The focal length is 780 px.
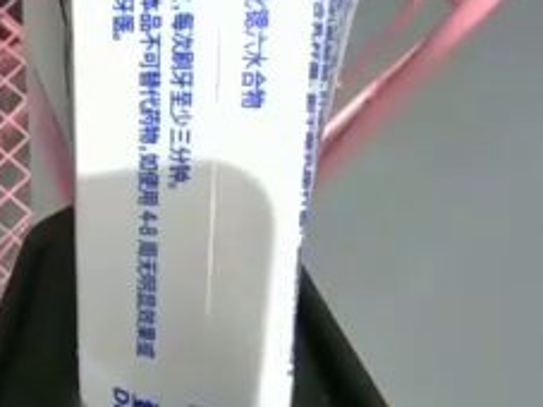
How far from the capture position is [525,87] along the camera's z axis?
56.90 inches

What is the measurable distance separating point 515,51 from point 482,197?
0.265 metres

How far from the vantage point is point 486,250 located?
134.7 cm

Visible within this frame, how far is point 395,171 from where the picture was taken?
133.5cm

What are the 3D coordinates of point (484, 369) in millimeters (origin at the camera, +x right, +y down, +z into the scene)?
(310, 255, 1290)

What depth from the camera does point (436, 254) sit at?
131.9 cm

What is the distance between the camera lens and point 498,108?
4.661 ft

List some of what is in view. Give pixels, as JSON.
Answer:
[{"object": "box", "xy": [197, 195]}]

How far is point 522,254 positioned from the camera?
136.3 cm

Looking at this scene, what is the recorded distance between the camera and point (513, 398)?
129.0 centimetres

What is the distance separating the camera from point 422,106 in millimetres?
1380

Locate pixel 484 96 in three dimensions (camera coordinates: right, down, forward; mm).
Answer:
(329, -170, 1418)
